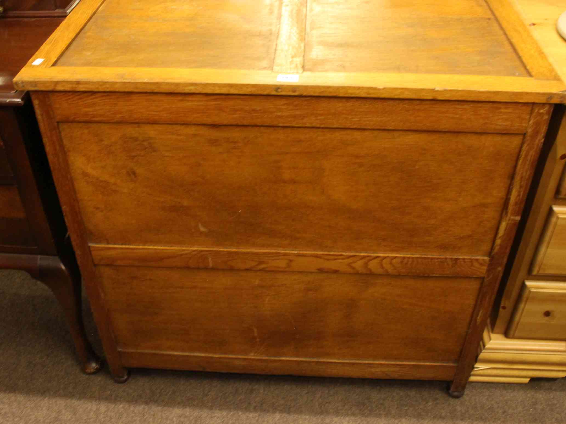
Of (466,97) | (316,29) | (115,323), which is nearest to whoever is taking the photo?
(466,97)

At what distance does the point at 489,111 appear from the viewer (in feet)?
2.90

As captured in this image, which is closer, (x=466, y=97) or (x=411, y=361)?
(x=466, y=97)

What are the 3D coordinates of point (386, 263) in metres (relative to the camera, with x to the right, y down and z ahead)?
(0.19, 0.10, 1.09)

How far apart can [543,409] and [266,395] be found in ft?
2.04

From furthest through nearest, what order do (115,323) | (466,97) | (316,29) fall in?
(115,323) > (316,29) > (466,97)

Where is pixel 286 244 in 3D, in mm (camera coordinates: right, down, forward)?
(7, 60, 1076)

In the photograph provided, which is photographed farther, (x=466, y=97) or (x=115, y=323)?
(x=115, y=323)

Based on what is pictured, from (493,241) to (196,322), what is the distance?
0.61 m

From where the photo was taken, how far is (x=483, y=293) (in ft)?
3.70

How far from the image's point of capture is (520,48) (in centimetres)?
95

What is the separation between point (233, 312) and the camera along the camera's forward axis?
1205 mm

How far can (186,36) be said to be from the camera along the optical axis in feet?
3.29

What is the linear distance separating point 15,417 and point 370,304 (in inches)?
32.5

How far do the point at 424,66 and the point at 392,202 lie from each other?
23cm

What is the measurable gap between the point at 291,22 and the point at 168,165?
1.11 ft

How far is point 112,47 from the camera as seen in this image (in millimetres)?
973

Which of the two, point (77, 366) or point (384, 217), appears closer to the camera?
point (384, 217)

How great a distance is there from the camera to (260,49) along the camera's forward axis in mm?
964

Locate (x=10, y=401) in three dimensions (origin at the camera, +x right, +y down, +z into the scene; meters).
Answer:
(-0.62, 0.43, 1.33)

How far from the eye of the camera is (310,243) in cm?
107

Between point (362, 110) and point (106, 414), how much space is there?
2.94 feet

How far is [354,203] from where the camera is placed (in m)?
1.01
